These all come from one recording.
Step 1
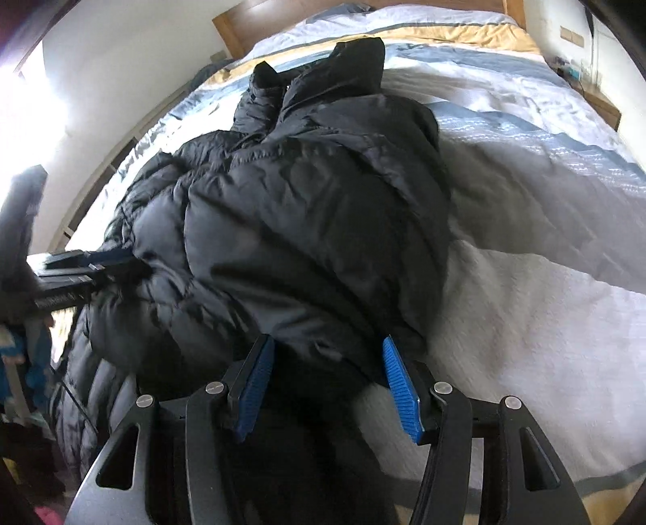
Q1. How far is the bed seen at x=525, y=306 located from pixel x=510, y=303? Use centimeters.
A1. 1.3 centimeters.

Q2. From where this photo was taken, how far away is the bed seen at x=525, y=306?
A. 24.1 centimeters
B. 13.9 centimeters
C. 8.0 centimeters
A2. B

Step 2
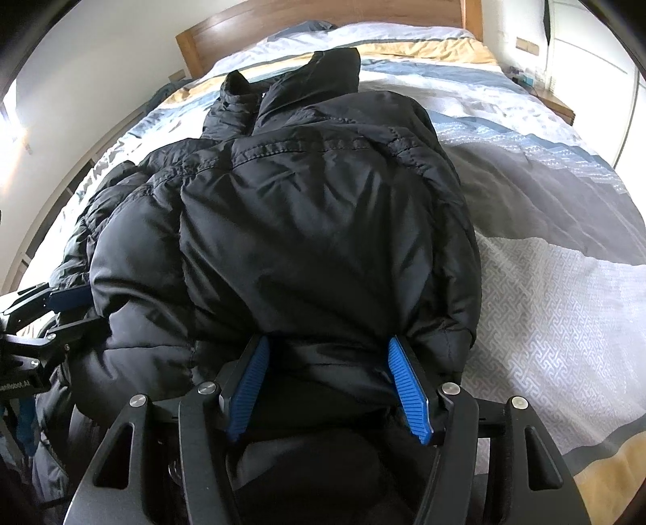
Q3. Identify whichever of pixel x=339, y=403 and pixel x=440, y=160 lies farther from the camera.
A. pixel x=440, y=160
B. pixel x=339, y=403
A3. A

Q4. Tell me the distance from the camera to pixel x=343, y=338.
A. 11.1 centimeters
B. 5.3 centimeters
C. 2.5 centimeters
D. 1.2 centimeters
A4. A

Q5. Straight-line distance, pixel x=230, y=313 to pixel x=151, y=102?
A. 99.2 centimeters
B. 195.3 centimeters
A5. B

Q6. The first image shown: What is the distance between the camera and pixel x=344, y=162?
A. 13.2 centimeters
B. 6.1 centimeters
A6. A

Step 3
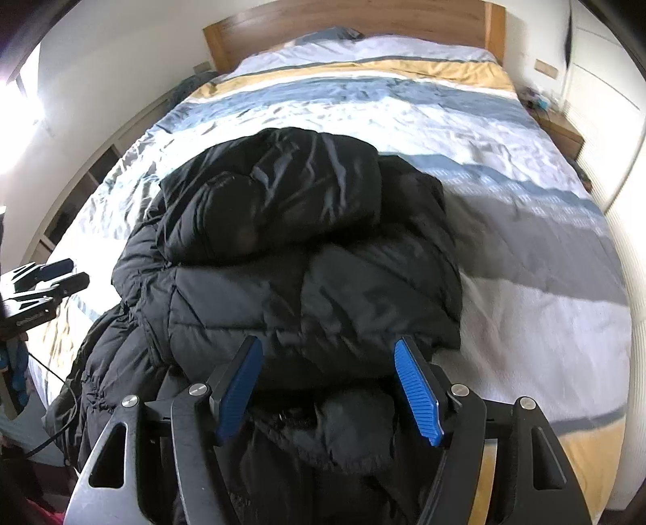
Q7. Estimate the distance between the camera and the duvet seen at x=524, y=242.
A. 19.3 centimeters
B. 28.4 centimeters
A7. B

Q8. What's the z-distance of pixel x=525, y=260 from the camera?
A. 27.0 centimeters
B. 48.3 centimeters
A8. A

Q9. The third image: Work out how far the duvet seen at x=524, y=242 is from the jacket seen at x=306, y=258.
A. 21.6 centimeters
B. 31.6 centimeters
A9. B

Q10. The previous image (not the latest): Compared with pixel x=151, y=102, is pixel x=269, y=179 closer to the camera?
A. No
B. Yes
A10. B

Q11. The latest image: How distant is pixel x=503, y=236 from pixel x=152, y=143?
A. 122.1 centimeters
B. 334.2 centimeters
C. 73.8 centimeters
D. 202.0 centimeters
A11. A

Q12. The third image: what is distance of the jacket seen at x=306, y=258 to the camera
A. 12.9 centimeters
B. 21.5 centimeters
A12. B

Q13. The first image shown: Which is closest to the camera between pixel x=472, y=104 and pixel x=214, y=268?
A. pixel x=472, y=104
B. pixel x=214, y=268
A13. B

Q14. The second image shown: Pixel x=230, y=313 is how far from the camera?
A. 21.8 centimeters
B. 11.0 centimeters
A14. B

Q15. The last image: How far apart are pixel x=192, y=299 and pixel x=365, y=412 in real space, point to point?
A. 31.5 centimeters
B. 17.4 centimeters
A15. B

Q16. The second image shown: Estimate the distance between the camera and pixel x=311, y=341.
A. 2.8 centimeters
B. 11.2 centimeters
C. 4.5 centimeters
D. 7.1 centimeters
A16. B

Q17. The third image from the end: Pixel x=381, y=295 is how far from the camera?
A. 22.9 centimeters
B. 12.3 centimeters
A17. B

